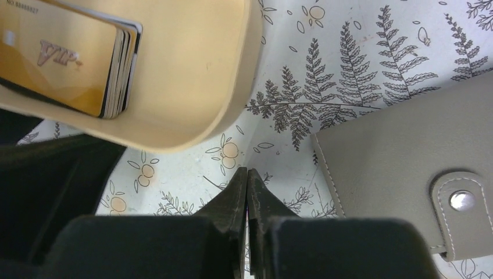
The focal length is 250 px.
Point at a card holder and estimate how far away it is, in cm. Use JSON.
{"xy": [406, 157], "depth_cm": 11.5}
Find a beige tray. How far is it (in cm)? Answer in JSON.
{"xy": [199, 46], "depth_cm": 14.6}
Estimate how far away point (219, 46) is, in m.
0.143
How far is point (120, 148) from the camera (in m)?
0.149
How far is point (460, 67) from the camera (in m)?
0.122
